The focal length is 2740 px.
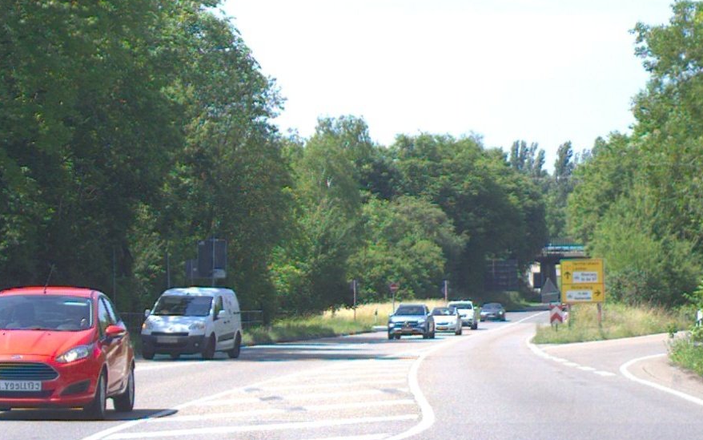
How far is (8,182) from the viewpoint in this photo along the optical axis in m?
76.2

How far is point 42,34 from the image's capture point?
67.4 m

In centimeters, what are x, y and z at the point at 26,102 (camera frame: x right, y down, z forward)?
(-788, -280, 6638)

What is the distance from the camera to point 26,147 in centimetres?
7223

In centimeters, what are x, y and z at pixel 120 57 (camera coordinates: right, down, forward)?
(-610, -426, 7243)

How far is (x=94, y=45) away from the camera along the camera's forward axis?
71819 mm

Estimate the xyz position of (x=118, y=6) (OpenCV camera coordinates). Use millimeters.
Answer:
(-6212, -5647, 73149)

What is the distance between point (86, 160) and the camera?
7740 cm

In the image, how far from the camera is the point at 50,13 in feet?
235

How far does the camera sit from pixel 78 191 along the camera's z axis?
77305 millimetres

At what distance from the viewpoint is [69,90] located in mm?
73651

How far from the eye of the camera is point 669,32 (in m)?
65.2
